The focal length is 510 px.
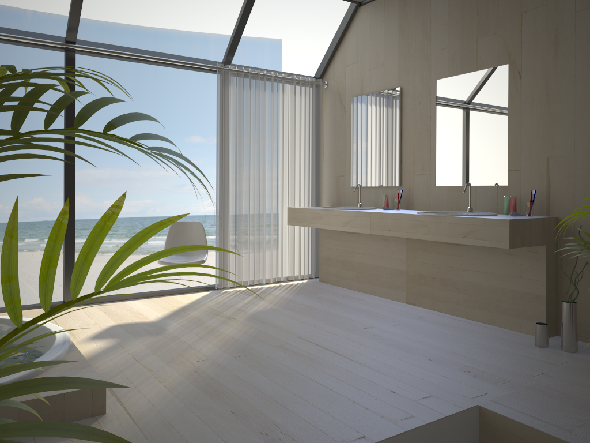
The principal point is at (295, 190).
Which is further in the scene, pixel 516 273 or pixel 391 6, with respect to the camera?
pixel 391 6

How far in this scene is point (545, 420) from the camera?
2101 millimetres

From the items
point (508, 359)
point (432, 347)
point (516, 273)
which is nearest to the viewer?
point (508, 359)

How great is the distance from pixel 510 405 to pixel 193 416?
4.50 ft

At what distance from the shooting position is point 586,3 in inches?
125

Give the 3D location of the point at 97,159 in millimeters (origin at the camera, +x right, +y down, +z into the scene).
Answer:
(-5384, -852, 13874)

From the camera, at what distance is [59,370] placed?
7.53 ft

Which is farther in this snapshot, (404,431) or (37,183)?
(37,183)

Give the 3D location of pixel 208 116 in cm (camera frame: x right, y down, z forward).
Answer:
(-254, -217, 1497)

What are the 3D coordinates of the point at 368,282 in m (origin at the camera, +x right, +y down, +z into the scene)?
(0.67, 0.83, 4.63)

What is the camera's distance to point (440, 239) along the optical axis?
3.46m

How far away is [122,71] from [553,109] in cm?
1289

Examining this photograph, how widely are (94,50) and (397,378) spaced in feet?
10.9

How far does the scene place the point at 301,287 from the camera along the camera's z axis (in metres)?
4.94

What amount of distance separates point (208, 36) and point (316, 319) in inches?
504

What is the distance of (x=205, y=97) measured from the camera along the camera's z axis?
14943 millimetres

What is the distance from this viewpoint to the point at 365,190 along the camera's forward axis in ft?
16.0

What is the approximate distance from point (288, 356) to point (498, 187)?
77.2 inches

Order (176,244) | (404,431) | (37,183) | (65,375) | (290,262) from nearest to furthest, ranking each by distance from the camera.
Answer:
(404,431) < (65,375) < (176,244) < (290,262) < (37,183)

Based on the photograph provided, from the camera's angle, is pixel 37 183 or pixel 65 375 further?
pixel 37 183

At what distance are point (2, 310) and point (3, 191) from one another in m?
10.4

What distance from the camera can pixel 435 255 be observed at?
13.1 feet

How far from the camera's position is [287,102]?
5108mm
